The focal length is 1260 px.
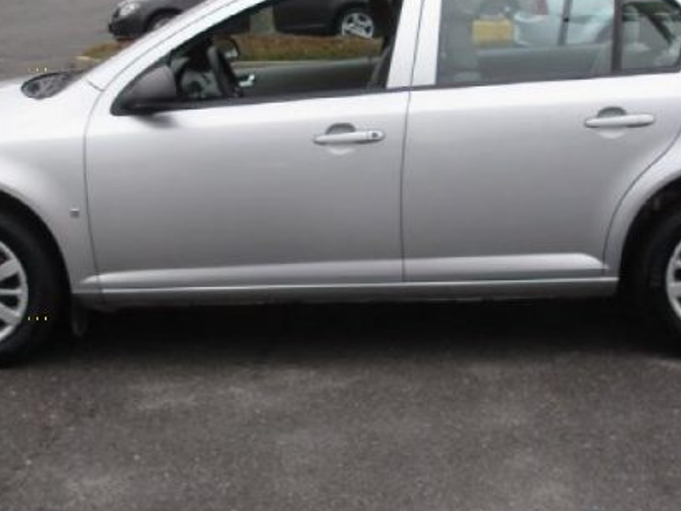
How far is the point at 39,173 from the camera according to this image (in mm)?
5074

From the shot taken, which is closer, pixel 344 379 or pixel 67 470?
pixel 67 470

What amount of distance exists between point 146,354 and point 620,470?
7.31 feet

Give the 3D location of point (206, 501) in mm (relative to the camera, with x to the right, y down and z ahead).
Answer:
(-424, 782, 4008)

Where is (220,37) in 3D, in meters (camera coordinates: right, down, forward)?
(-0.52, -0.94, 5.39)

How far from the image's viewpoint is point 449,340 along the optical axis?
560cm

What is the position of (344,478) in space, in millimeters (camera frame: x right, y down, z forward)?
(14, 736, 4154)

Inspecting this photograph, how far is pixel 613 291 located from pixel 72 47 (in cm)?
1959

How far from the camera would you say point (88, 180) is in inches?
199

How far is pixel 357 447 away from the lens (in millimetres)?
4414

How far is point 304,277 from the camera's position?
5134 millimetres

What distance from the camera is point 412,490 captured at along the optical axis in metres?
4.05

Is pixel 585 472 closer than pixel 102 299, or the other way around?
pixel 585 472

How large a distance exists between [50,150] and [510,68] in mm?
1900

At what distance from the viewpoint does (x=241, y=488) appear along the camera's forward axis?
4097mm

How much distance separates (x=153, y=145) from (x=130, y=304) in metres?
0.67

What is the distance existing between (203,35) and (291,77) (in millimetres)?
441

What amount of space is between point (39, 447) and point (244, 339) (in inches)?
55.1

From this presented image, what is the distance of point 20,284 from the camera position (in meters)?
5.18

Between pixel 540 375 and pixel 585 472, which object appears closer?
pixel 585 472

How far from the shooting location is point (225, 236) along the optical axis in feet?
16.7
